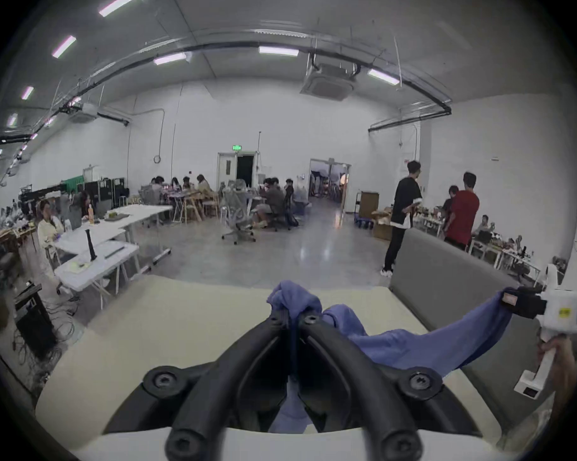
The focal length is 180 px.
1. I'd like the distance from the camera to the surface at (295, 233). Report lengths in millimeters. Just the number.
4150
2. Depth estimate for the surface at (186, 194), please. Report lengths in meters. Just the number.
4.013
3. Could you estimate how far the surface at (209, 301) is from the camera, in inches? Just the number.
38.4
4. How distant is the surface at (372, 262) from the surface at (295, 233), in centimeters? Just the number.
187.0
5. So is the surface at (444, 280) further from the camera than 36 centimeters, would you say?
yes
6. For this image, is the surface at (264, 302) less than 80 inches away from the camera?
yes
